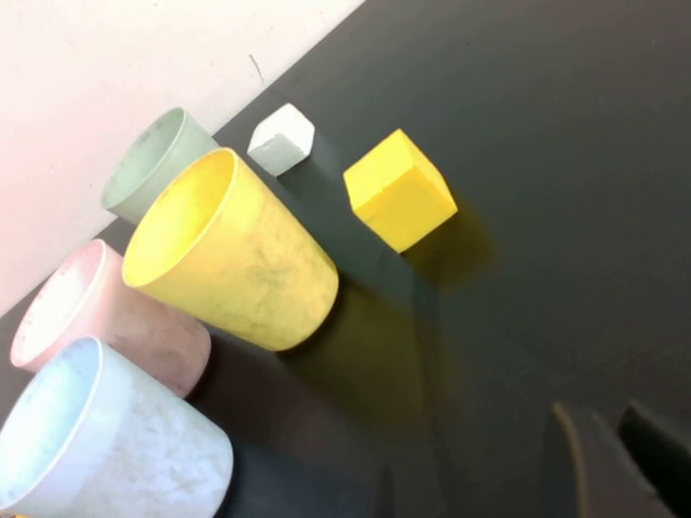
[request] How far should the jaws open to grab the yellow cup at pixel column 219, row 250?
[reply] 6.7 cm.
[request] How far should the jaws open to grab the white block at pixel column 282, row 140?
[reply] 4.6 cm.
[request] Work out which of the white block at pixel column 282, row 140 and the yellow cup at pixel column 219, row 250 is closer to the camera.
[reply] The yellow cup.
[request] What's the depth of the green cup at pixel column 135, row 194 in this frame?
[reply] 37.6 cm.
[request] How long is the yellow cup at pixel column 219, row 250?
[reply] 10.4 cm.
